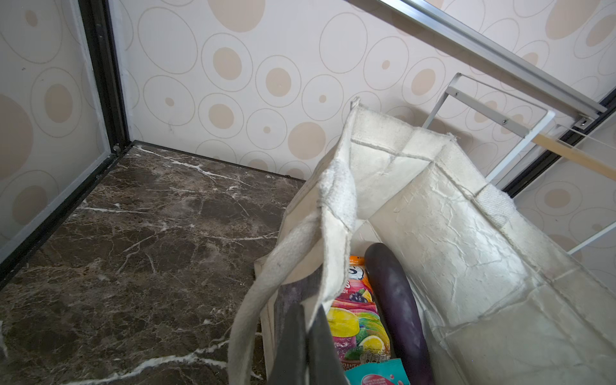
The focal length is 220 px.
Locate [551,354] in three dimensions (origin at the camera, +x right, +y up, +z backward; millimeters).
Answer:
(217, -133, -188)

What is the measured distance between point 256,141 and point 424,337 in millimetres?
508

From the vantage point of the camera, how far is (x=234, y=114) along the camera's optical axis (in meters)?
0.52

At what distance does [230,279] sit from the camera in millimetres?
347

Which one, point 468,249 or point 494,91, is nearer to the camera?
point 468,249

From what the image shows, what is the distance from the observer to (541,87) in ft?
1.73

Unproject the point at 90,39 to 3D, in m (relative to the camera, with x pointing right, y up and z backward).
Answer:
(-0.380, 0.255, -0.379)

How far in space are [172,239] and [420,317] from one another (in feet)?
1.29

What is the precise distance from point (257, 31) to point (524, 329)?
569 millimetres

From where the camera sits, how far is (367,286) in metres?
0.30

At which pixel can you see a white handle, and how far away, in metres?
(267, 293), 0.099 metres

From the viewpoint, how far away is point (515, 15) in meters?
0.46

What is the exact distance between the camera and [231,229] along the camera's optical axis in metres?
0.42

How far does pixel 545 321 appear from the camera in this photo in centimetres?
19.8

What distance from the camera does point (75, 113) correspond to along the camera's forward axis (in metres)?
0.39

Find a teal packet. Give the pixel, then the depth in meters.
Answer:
(377, 373), 0.209 meters

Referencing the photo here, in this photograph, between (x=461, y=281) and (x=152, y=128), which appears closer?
(x=461, y=281)

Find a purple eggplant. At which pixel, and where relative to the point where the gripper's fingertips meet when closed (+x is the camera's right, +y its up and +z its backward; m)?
(393, 300), offset (0.116, -0.079, -0.186)

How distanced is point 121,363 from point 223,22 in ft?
1.70

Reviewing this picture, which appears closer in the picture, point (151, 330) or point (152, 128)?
point (151, 330)
